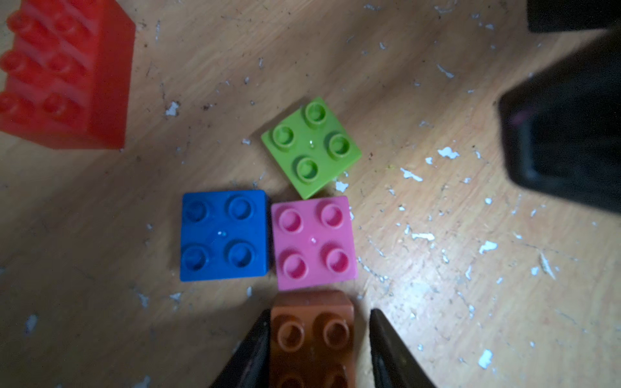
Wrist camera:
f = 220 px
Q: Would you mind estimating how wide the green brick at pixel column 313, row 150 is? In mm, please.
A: 29 mm
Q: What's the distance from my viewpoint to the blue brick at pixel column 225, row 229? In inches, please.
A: 3.1 in
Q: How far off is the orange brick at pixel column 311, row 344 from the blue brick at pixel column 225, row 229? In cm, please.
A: 4.8 cm
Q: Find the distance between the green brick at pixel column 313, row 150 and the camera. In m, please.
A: 0.087 m
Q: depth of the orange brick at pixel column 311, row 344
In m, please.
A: 0.075 m
